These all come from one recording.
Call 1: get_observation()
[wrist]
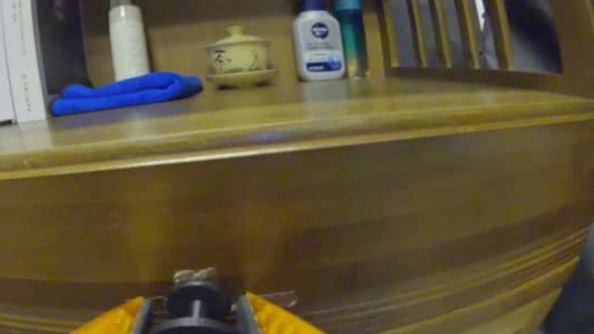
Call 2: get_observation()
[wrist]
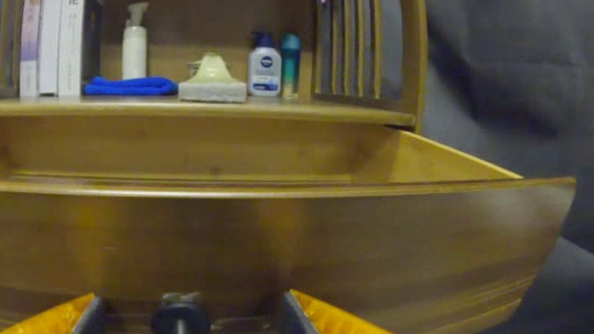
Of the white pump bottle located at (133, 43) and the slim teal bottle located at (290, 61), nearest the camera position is the white pump bottle.
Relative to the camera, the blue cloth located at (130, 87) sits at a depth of 18 inches.
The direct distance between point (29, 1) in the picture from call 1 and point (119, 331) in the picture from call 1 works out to 13 inches.
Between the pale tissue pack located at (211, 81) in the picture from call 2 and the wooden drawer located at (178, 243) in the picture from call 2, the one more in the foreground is the wooden drawer.
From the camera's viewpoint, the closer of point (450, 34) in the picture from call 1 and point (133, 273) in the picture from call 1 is point (133, 273) in the picture from call 1.
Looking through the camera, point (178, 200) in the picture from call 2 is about 5 inches away.
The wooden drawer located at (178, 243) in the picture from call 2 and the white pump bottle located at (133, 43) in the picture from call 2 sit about 21 inches from each other.
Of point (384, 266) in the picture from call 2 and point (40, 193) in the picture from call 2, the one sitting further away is point (384, 266) in the picture from call 2.
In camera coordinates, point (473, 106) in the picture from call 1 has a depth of 6 inches.
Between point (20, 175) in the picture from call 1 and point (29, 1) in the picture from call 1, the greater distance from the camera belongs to point (29, 1) in the picture from call 1.
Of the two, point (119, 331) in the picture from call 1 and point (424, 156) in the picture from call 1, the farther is point (424, 156) in the picture from call 1.
